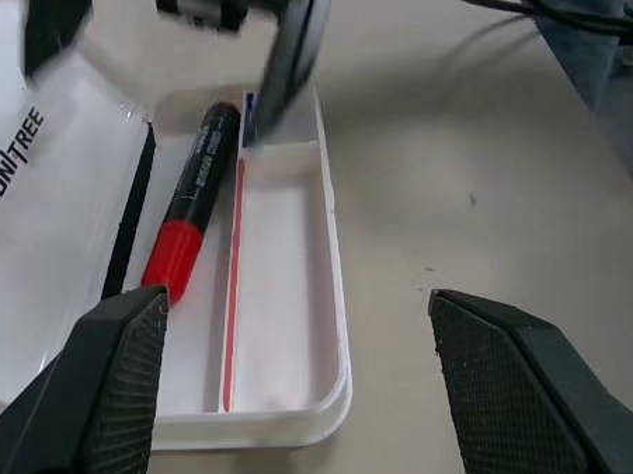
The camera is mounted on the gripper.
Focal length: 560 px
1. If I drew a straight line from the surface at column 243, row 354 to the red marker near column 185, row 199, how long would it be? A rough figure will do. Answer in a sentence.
The distance is about 3 in.
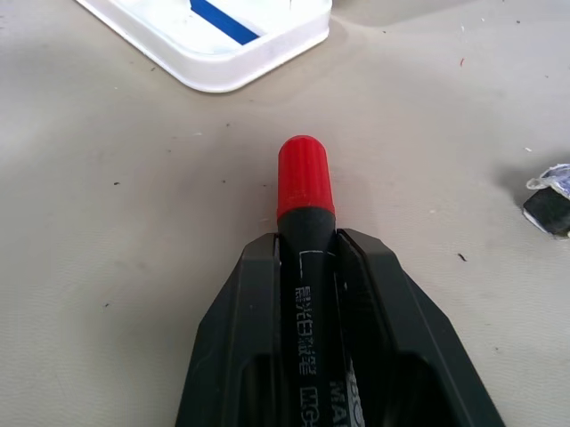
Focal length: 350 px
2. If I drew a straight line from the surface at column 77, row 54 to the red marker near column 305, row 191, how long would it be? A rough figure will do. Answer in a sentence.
The distance is about 6 in.
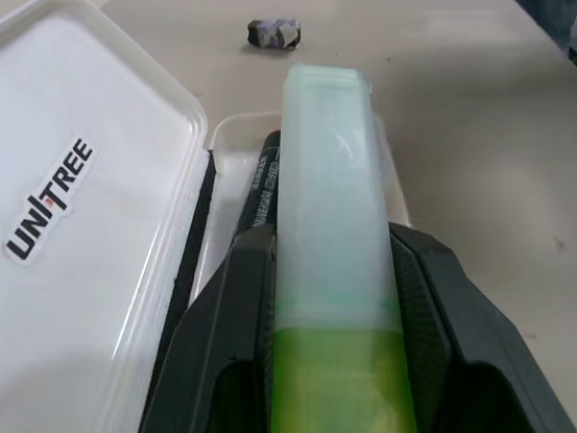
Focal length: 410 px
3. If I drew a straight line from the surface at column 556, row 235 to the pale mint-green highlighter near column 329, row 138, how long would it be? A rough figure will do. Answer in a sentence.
The distance is about 5 in.
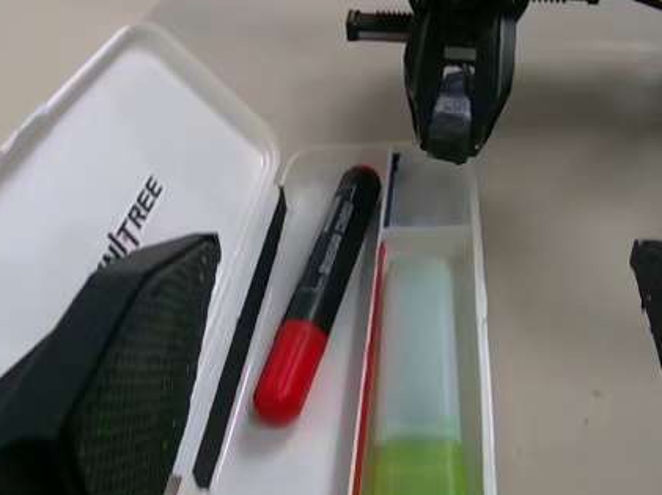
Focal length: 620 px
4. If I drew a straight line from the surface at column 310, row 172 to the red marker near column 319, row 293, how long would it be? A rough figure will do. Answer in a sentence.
The distance is about 3 in.
